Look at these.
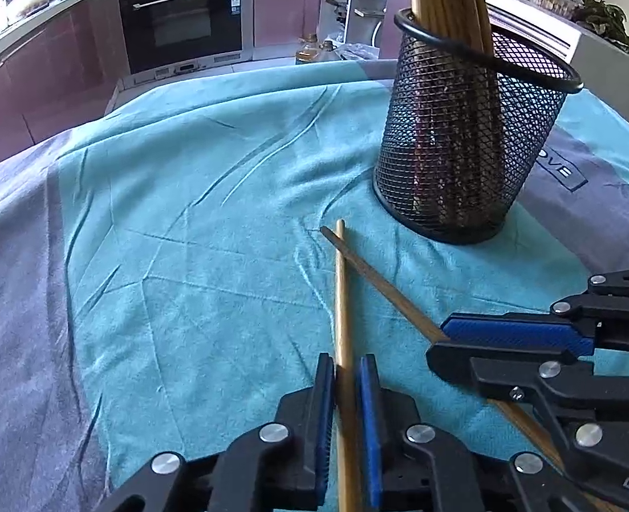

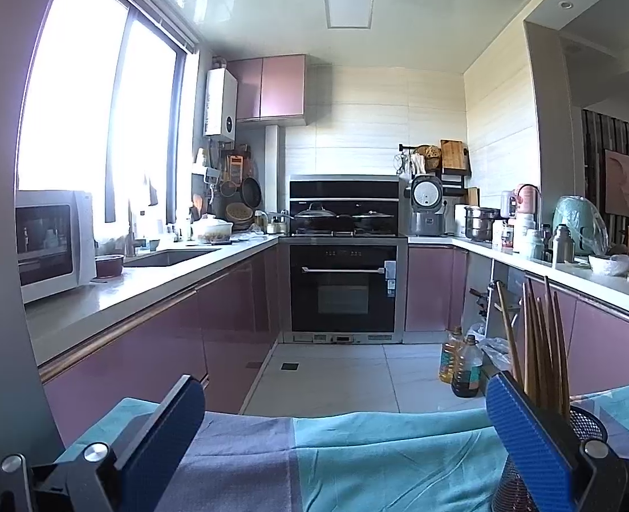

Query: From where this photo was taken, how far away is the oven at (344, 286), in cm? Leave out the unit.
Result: 241.7
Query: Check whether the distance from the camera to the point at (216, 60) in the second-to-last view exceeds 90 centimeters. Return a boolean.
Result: true
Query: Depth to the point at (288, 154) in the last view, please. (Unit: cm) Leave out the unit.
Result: 285.1
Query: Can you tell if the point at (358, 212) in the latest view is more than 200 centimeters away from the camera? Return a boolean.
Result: true
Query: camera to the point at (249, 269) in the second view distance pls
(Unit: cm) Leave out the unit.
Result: 178.6
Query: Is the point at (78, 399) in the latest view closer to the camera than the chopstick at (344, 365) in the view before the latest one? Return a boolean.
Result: false
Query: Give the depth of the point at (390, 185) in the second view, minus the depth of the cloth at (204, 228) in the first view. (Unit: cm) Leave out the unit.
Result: 253.7
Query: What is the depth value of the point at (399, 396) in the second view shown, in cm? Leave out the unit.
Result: 171.3
